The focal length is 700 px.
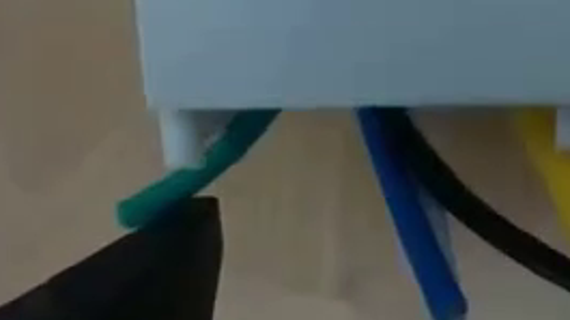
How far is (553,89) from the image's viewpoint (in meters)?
0.07

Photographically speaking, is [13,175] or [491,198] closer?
[491,198]

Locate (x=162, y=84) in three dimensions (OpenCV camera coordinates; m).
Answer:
(-0.013, -0.008, 0.073)

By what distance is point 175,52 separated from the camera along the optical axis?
7.3 cm

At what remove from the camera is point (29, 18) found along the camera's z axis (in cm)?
13.5

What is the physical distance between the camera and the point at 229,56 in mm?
72

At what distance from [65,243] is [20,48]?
0.04 metres

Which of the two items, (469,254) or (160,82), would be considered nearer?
(160,82)

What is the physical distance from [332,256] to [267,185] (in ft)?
0.06

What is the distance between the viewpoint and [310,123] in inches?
4.98

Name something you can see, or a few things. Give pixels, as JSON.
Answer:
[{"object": "cables", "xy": [405, 211]}]

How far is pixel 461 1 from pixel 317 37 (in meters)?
0.01

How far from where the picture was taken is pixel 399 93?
7.0 centimetres

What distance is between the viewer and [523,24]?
0.07 meters

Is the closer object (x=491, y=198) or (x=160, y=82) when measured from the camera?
(x=160, y=82)

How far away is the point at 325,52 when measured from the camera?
70 millimetres

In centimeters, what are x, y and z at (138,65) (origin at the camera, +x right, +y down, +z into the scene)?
(-2.7, -1.8, 13.3)
